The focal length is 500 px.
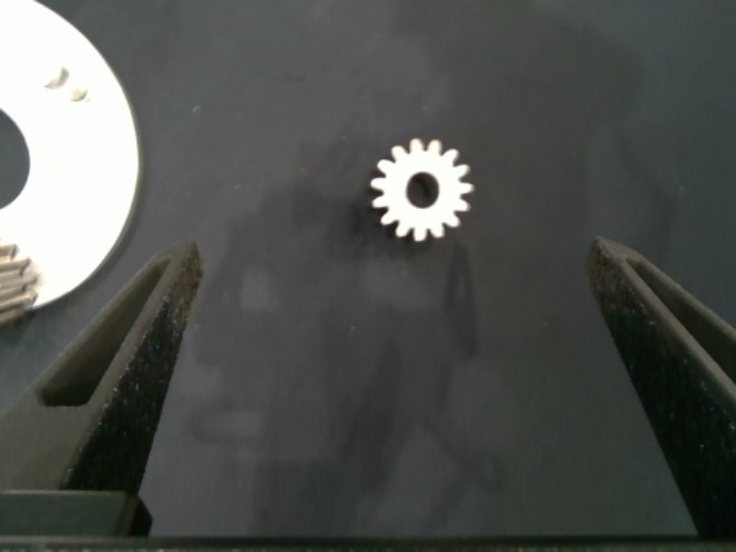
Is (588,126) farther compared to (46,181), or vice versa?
(588,126)

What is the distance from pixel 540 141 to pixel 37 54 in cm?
22.5

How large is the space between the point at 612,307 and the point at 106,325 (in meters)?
0.11

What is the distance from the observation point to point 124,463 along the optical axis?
0.269 ft

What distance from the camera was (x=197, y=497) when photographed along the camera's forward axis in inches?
9.49

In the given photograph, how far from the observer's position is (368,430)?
9.69 inches

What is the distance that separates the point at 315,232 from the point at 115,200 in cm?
8.9

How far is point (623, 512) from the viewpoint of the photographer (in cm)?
26.8

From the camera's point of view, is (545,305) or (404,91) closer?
(404,91)

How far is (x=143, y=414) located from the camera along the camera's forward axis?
9.0cm

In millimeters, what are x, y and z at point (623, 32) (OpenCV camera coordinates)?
(119, -113, 236)

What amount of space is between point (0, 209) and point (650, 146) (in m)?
0.30

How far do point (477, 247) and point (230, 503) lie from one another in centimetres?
17.5

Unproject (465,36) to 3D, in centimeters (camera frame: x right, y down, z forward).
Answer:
(4.4, -10.9, 22.8)

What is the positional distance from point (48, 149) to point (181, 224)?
6.3cm

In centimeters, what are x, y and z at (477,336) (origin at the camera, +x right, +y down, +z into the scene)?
(5.3, 3.0, 24.6)

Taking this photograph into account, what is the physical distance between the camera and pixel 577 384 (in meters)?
0.26

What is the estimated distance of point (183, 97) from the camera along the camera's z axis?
0.22 m

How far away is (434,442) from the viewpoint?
0.25 m

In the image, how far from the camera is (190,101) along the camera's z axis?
21.8 centimetres
